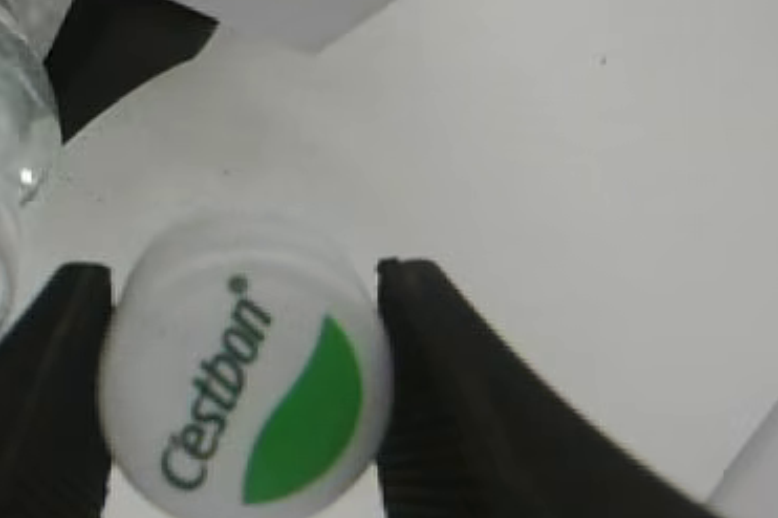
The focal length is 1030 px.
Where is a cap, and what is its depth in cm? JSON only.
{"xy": [248, 389], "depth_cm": 9.9}
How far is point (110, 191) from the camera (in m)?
0.32
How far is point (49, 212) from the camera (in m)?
0.31
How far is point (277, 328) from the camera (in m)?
0.10
